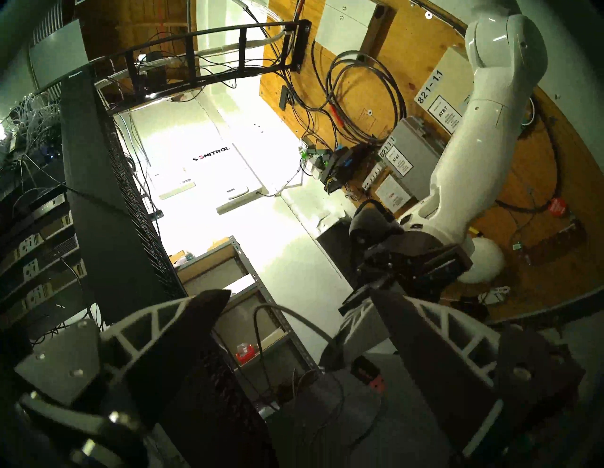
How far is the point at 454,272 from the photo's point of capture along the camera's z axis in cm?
16.3

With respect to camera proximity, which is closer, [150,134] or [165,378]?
[165,378]

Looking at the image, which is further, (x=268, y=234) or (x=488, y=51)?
(x=268, y=234)

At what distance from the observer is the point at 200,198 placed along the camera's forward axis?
2.014 metres

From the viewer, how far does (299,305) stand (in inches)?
71.49

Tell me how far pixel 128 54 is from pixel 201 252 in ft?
4.567

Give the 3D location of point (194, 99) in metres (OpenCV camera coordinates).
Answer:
(-1.287, -1.602, 2.566)

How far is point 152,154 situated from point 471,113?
8.398 feet

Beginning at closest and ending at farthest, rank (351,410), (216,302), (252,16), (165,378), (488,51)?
(165,378) < (216,302) < (488,51) < (351,410) < (252,16)

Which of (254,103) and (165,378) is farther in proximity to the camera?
(254,103)

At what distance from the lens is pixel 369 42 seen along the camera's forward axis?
95.3 cm

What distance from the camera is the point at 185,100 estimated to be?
99.23 inches

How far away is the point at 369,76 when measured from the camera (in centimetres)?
108.3

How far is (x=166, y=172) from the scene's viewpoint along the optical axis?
2.023 metres

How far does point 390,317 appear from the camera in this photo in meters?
0.091

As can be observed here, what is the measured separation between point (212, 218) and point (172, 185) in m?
0.489

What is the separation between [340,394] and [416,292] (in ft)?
1.404

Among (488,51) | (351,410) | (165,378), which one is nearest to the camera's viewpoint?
(165,378)

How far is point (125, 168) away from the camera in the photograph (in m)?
0.778

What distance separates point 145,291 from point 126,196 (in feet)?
0.997

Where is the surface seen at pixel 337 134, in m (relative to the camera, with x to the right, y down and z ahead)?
(0.241, -0.642, 1.480)

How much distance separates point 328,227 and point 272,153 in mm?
1072

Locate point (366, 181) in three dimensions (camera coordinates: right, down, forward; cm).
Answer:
(39.3, -30.3, 134.5)
